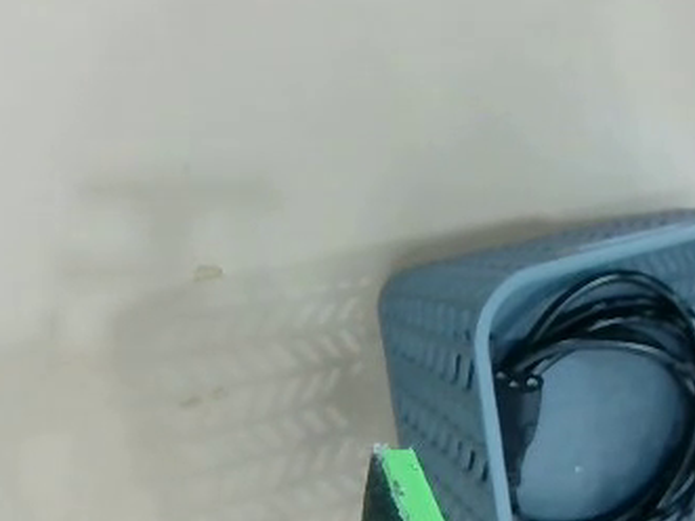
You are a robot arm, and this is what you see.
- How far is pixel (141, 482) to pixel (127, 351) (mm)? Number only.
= 59
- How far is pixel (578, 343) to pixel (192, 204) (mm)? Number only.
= 179
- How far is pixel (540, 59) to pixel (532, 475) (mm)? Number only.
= 194
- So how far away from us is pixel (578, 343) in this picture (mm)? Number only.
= 331
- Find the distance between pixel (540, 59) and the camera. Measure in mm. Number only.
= 330
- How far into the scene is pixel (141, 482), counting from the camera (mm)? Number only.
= 319
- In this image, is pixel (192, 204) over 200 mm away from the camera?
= yes
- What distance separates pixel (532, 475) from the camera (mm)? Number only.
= 348
